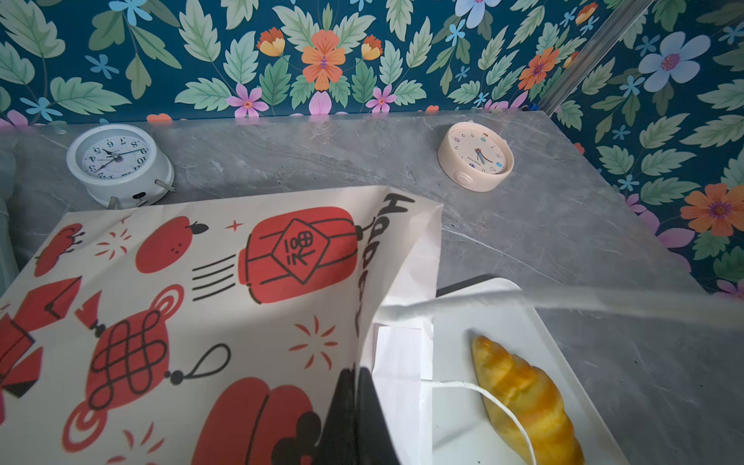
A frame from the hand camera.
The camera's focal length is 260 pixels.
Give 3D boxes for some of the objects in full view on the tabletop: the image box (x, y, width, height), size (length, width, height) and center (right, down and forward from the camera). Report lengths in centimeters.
white alarm clock: [67, 124, 109, 85], [8.9, 7.7, 4.9], [-28.4, -6.6, 28.7] cm

